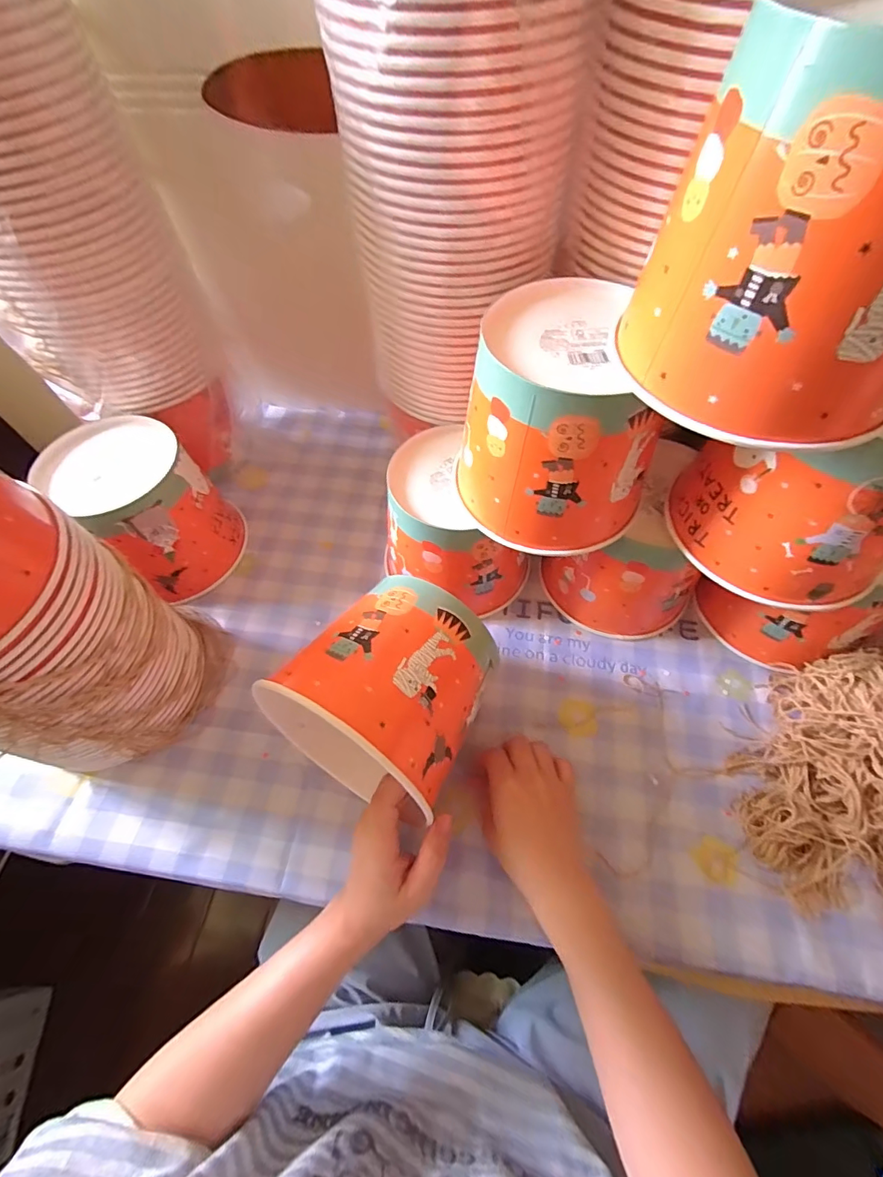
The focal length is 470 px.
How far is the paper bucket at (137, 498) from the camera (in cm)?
48.6
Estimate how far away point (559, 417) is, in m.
0.289
